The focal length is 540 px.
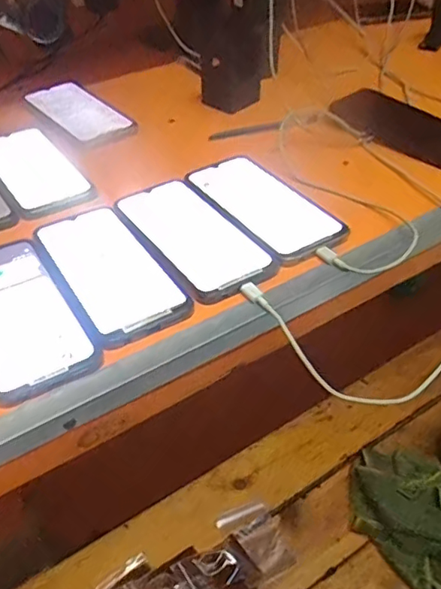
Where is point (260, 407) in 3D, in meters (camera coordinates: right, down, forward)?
(0.061, 0.177, 0.830)

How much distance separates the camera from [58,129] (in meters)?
0.642

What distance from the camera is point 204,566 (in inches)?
24.63

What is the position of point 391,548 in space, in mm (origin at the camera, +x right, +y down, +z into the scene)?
(209, 310, 646)

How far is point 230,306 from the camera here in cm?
42.8

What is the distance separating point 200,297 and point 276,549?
15.67 inches

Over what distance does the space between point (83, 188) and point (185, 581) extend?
45.6 centimetres

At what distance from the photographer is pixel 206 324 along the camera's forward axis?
1.334ft

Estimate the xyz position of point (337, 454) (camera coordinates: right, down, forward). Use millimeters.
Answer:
(170, 234, 774)

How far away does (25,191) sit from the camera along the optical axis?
1.791 feet

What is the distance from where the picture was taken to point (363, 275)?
45.5 centimetres

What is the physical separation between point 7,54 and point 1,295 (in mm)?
538

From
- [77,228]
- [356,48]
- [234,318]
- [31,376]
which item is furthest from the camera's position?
[356,48]

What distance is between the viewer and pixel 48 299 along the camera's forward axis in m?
0.422

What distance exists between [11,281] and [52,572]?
0.407 m

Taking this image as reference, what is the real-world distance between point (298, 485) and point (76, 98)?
0.590 meters

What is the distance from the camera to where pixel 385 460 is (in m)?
0.706

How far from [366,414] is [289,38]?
1.788 feet

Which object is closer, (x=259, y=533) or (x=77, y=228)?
(x=77, y=228)

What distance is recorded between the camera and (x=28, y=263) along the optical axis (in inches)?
17.80

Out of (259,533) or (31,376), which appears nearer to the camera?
(31,376)

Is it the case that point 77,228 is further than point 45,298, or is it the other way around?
point 77,228

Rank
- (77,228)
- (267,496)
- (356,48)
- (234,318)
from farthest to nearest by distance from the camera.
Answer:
(356,48)
(267,496)
(77,228)
(234,318)
